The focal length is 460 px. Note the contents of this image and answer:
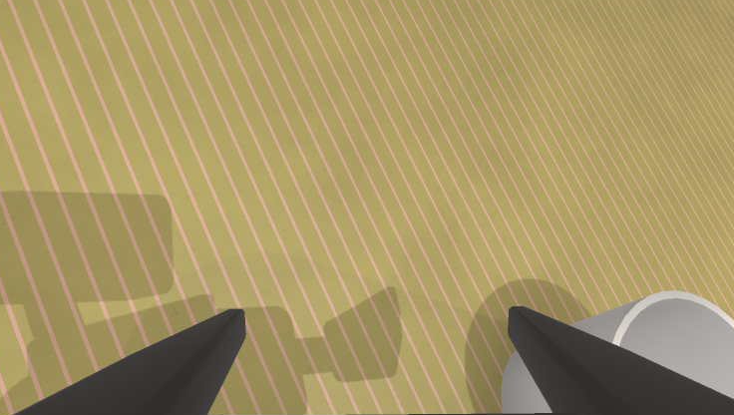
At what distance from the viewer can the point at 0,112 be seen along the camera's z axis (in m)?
0.189

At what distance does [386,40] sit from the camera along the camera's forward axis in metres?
0.269

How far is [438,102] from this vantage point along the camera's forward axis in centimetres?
26.9

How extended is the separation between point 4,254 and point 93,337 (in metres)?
0.045

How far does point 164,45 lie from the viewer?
0.727 feet

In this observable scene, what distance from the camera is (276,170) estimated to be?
222 mm

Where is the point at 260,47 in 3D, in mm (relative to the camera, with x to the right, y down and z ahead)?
(-55, -82, 239)

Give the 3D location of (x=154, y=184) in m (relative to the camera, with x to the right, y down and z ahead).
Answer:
(-0.092, -0.010, 0.201)

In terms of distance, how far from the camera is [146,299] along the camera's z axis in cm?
18.6

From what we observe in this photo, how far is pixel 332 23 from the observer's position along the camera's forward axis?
0.852 feet

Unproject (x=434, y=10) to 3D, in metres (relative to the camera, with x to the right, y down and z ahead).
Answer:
(0.042, -0.123, 0.290)

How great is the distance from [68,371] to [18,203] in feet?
0.224

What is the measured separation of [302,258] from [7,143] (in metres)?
0.128

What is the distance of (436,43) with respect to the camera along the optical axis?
28.2 centimetres

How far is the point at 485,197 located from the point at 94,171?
19.2cm

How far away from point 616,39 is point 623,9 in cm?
3.4

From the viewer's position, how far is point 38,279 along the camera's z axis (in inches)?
6.91

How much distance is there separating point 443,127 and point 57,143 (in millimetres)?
187

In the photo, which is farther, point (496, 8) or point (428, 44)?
point (496, 8)
